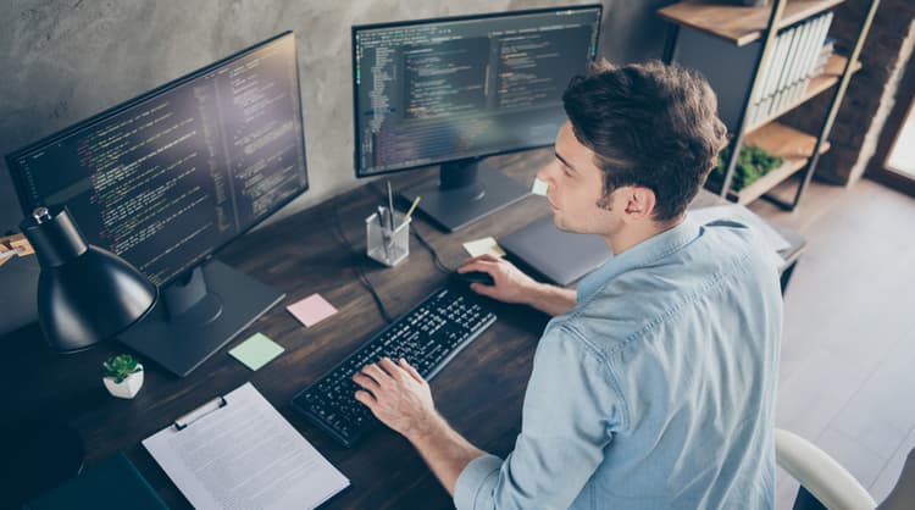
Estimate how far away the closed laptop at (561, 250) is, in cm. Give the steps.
Edge pixels: (498, 239), (610, 255)
Actual size parallel to the image plane ~ 27.9 cm
Size in pixels = sqrt((610 - 498)**2 + (255 - 239)**2) = 113 px
Focal length ~ 750 px
Distance from the camera = focal length * actual size / size in pixels = 750 * 27.9 / 113 = 185.2 cm
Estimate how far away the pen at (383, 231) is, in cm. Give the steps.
Edge pixels: (379, 206), (386, 264)
Actual size parallel to the image plane ~ 13.7 cm
Size in pixels = sqrt((386 - 379)**2 + (264 - 206)**2) = 58 px
Distance from the camera = focal length * actual size / size in pixels = 750 * 13.7 / 58 = 177.2 cm
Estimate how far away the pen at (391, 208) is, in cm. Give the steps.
Edge pixels: (388, 180), (392, 230)
Actual size parallel to the image plane ~ 11.8 cm
Size in pixels = sqrt((392 - 388)**2 + (230 - 180)**2) = 50 px
Distance from the camera = focal length * actual size / size in pixels = 750 * 11.8 / 50 = 177.0 cm
